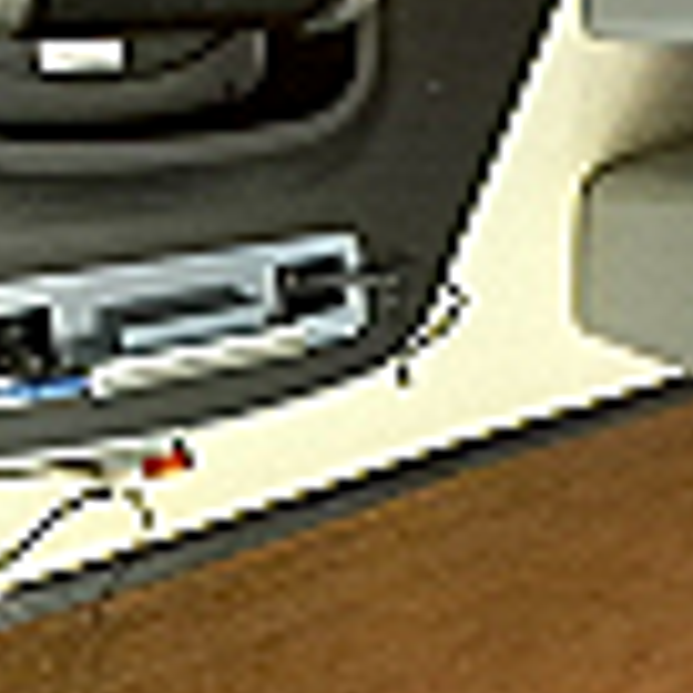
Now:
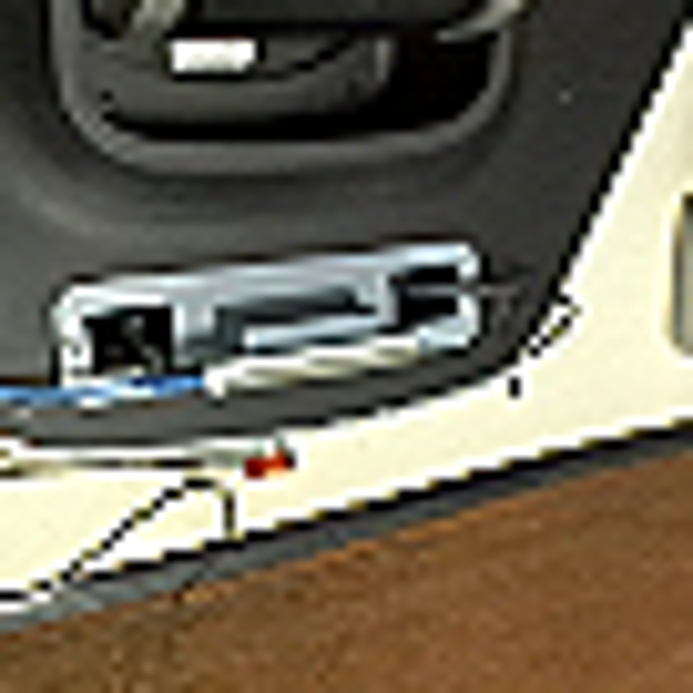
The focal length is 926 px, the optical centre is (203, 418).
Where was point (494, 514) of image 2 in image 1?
[413, 504]
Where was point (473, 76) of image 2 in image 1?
[341, 68]
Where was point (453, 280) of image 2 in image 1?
[338, 270]
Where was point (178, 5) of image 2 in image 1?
[25, 4]
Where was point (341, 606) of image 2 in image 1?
[268, 604]
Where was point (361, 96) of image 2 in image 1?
[239, 92]
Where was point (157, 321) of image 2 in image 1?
[36, 326]
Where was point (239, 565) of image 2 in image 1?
[155, 571]
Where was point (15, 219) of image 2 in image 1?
out of view
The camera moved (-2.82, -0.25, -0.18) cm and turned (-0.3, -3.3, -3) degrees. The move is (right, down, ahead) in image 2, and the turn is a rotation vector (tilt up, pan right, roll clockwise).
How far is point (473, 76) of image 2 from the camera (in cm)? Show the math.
In image 1: (341, 68)
Lens distortion: small
Without the rotation = (341, 68) rotated by (0.3, 3.3, 3) degrees = (415, 68)
Disparity in x = 415 - 473 = -58 px
Pixels from centre = 415 - 203 = 212 px
Depth = (focal length * move right - pixels from centre * move ahead) / disparity = (926 * (-2.82) - 212 * (-0.18)) / (-58) = (-2611.32 - (-38.16)) / (-58) = -2573.16 / (-58) = 44.4 cm
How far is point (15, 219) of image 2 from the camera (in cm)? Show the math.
In image 1: out of view, so can't triangulate
Depth by eye: about 38.5 cm
